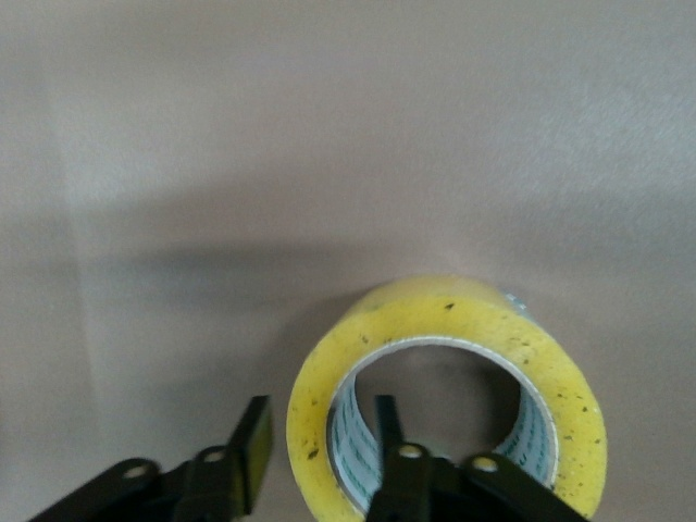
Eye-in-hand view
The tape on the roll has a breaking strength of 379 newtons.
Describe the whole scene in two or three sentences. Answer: A roll of yellow tape with dark specks on its side rests on a plain greyish surface. Two black gripper fingers reach in from the bottom edge, one of them overlapping the roll's opening. Soft shadows fall across the surface.
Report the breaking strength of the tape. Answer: The tape's breaking strength is 379 newtons.
What's the distance to the spot at <278, 411> from the camera position? Answer: about 0.209 m
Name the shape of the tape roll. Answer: It is ring-shaped, with a round hole through the middle.
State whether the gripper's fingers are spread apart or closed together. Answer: The gripper's fingers are spread apart.
